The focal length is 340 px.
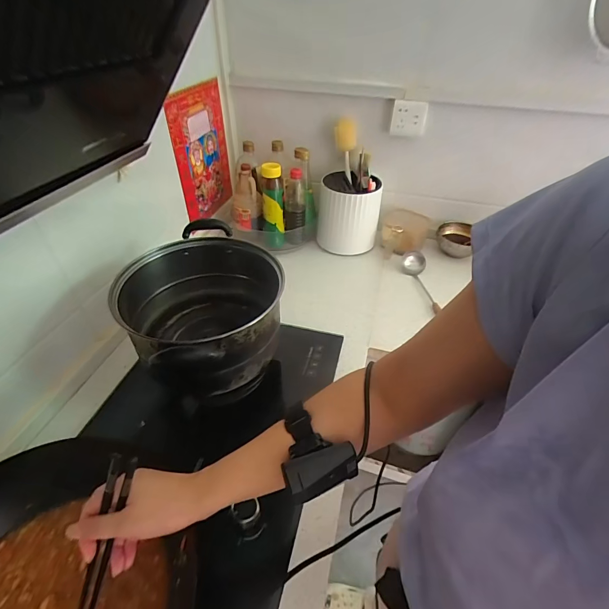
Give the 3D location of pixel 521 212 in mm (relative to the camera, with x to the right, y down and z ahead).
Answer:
(150, -64, 238)

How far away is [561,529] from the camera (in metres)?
0.198

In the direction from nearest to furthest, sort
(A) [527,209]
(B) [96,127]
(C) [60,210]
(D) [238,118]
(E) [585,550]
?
(E) [585,550], (A) [527,209], (C) [60,210], (B) [96,127], (D) [238,118]

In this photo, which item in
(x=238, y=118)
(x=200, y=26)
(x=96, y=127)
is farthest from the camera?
(x=238, y=118)

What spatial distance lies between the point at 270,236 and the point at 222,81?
1.417 feet

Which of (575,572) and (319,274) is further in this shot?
(319,274)

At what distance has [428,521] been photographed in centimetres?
29.2

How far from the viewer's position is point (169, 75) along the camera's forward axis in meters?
0.841

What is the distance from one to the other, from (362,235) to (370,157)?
0.240 m

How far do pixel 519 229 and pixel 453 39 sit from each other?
69.5 centimetres

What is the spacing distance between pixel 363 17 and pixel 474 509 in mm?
666

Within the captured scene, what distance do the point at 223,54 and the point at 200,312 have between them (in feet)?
2.759

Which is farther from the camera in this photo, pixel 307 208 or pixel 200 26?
pixel 307 208

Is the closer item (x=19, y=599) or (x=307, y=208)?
(x=19, y=599)

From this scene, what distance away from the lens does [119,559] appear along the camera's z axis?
1.096 ft

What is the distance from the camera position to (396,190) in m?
1.054

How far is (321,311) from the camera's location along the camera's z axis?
2.967 feet

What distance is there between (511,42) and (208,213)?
87.2 centimetres

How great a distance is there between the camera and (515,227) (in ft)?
0.774

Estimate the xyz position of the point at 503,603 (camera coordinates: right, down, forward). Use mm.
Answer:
(129, 194, 224)

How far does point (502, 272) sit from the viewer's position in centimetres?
23.6

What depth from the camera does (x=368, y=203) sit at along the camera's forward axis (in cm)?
100.8

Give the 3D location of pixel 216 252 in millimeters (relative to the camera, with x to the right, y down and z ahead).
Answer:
(-182, -108, 713)
